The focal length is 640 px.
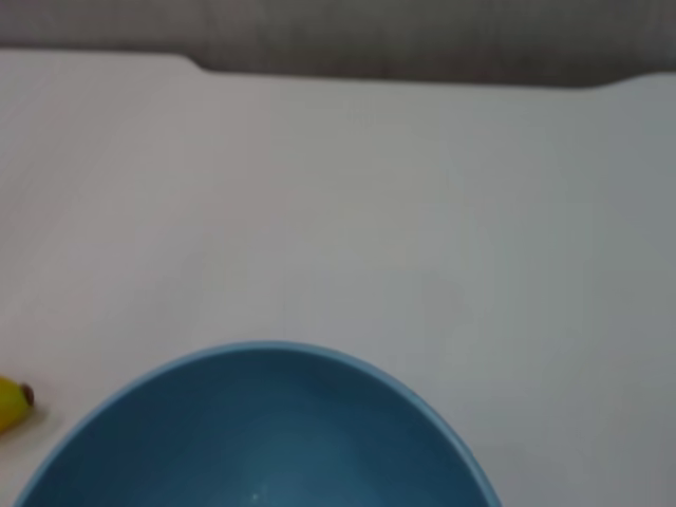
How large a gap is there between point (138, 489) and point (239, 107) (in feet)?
1.06

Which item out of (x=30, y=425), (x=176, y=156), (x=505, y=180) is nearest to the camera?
(x=30, y=425)

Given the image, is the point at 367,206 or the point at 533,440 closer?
the point at 533,440

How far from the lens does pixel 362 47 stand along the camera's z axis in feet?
1.72

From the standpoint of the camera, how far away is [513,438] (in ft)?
0.94

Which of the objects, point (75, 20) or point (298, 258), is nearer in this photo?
point (298, 258)

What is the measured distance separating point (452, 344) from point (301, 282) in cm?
9.6

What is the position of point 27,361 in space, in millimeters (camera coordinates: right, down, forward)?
(-181, 61, 369)

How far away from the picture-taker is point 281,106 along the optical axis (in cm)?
49.1

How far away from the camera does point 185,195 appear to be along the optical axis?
0.44m

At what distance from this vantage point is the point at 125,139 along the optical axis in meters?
0.50

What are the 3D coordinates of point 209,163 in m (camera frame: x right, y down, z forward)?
(-0.097, -0.066, 0.460)

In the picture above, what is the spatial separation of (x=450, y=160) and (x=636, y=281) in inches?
5.49

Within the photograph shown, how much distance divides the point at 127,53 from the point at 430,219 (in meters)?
0.37

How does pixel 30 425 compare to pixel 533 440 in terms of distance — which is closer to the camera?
pixel 533 440

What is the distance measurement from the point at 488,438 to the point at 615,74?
0.31m

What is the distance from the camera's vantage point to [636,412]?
0.28 m

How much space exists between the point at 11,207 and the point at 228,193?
0.548ft

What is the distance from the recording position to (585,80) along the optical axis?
0.48 metres

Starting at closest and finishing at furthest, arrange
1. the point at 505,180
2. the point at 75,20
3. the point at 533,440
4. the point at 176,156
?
the point at 533,440, the point at 505,180, the point at 176,156, the point at 75,20

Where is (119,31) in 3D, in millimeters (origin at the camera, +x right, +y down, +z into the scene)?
(-212, -211, 607)

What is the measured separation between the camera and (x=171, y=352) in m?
0.35

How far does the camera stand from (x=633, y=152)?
1.271ft
